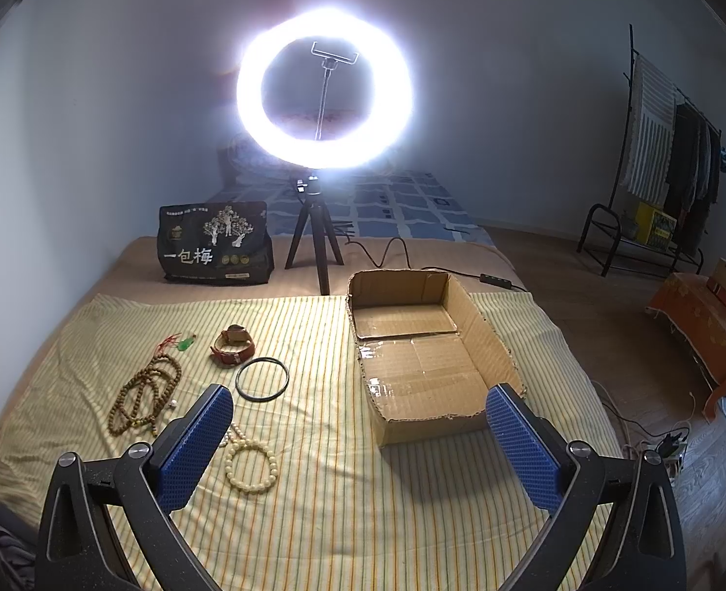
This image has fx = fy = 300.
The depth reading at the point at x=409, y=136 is 155.1 cm.
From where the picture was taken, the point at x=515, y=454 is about 7.8 cm away.
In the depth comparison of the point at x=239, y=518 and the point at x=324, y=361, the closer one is the point at x=239, y=518.
